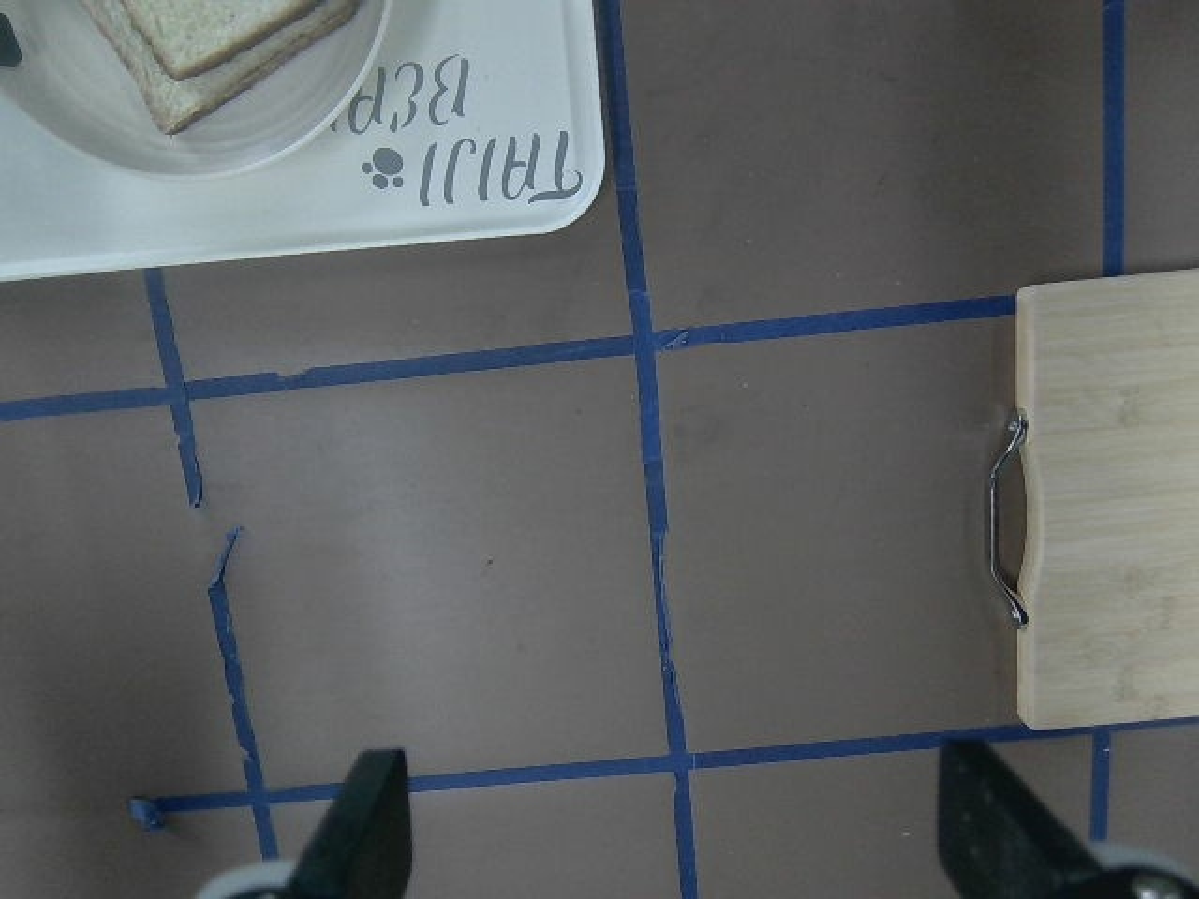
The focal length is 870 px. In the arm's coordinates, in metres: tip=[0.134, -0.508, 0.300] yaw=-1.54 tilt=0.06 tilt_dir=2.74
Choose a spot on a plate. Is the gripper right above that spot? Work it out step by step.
Plate: pixel (72, 85)
Where the gripper would land: (643, 474)
Gap right in the image ≈ -0.277 m
Gap up in the image ≈ 0.198 m
Image right, in the arm's axes = (cos(yaw), sin(yaw)) = (cos(-1.54), sin(-1.54)) = (0.031, -1.000)
Image up, in the arm's axes = (-sin(yaw), cos(yaw)) = (1.000, 0.031)
Move = gap right × image right + gap up × image up = -0.277 × (0.031, -1.000) + 0.198 × (1.000, 0.031) = (0.189, 0.283) m
New position = tip + move = (0.134, -0.508) + (0.189, 0.283) = (0.323, -0.225) m
Distance to move = √(0.189² + 0.283²) = 0.340 m
Lined up (within 0.02 m)? 0.340 ≥ 0.02, so no
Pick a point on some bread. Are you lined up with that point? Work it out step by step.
Bread: pixel (180, 102)
Where the gripper would land: (643, 474)
Gap right in the image ≈ -0.213 m
Gap up in the image ≈ 0.184 m
Image right, in the arm's axes = (cos(yaw), sin(yaw)) = (cos(-1.54), sin(-1.54)) = (0.031, -1.000)
Image up, in the arm's axes = (-sin(yaw), cos(yaw)) = (1.000, 0.031)
Move = gap right × image right + gap up × image up = -0.213 × (0.031, -1.000) + 0.184 × (1.000, 0.031) = (0.177, 0.219) m
New position = tip + move = (0.134, -0.508) + (0.177, 0.219) = (0.311, -0.289) m
Distance to move = √(0.177² + 0.219²) = 0.282 m
Lined up (within 0.02 m)? 0.282 ≥ 0.02, so no
